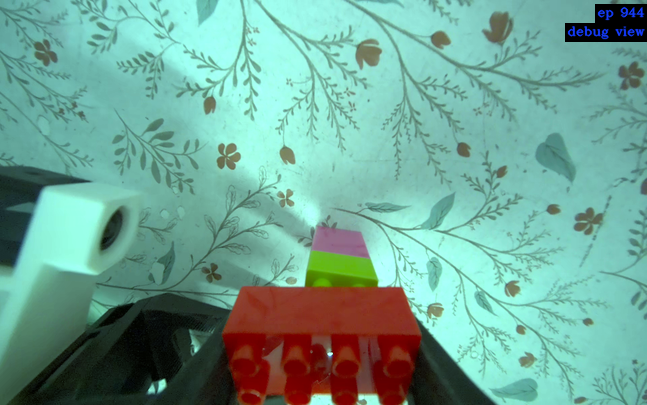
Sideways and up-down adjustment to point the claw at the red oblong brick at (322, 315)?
0.0cm left / 2.2cm up
